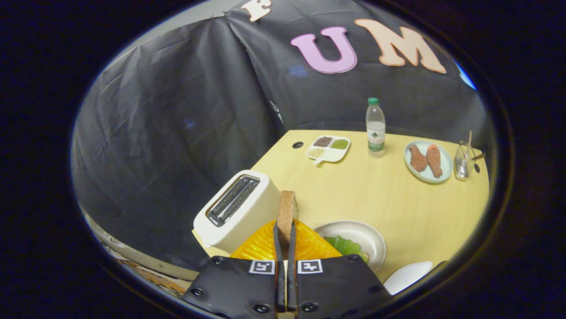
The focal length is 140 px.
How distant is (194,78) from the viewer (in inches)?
19.95

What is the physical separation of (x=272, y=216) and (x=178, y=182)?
0.60 meters

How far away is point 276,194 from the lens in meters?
0.32

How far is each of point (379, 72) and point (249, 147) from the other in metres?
0.82

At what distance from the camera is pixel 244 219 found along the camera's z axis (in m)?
0.25

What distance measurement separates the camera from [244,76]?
651 mm

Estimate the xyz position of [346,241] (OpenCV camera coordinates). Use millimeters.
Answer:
(123, 182, 245)

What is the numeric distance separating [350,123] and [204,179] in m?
0.85

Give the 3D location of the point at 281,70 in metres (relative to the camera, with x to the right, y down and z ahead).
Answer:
(-0.032, -0.586, 0.626)

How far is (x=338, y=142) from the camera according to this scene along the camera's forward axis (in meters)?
0.55

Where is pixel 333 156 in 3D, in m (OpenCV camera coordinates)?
(0.166, -0.035, 0.497)

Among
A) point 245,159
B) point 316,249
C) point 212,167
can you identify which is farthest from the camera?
point 245,159

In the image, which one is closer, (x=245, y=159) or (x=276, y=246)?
(x=276, y=246)

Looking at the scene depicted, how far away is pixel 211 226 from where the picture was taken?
0.22 m

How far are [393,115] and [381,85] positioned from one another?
0.17m

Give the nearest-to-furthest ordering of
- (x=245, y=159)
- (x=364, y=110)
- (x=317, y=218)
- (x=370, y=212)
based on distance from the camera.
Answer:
(x=370, y=212)
(x=317, y=218)
(x=364, y=110)
(x=245, y=159)

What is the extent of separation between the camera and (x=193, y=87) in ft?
1.73

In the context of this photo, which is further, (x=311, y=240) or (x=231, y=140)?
(x=231, y=140)

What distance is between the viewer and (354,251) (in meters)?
0.21

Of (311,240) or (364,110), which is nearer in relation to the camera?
(311,240)

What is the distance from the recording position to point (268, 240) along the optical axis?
3.71 inches

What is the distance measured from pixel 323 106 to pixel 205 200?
0.88 m

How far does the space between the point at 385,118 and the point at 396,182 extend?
0.41m
